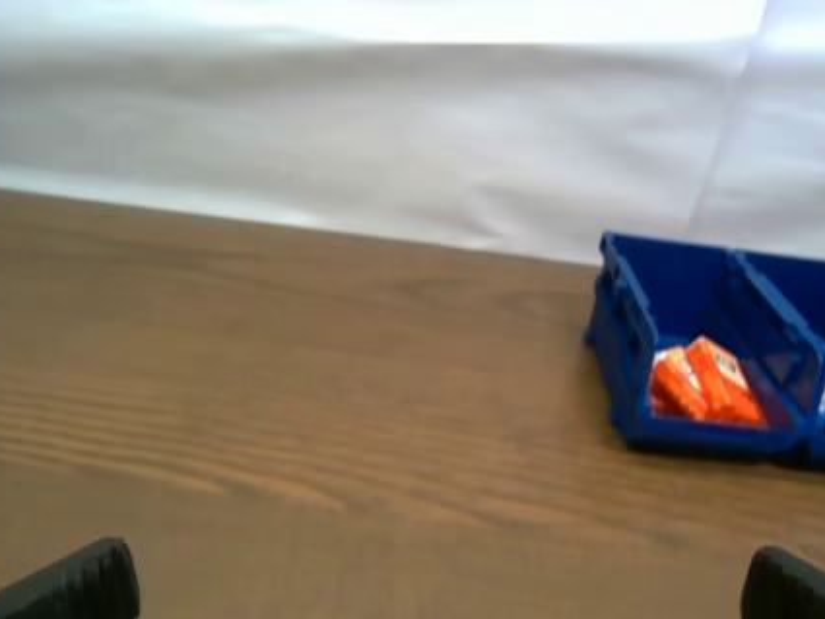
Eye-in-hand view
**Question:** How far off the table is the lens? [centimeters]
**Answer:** around 24.5 cm

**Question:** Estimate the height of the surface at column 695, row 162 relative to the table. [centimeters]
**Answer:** around 11.2 cm

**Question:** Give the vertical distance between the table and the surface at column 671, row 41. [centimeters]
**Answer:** around 20.3 cm

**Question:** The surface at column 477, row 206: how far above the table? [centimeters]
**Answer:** around 4.7 cm

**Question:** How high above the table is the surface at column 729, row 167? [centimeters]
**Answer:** around 11.1 cm

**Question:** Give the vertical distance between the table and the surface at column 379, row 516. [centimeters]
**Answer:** around 0.0 cm

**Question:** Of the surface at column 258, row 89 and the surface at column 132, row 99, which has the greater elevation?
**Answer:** the surface at column 258, row 89

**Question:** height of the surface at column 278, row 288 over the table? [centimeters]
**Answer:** around 0.0 cm

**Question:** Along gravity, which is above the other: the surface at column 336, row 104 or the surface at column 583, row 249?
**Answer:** the surface at column 336, row 104

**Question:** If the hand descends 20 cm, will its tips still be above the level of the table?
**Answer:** no

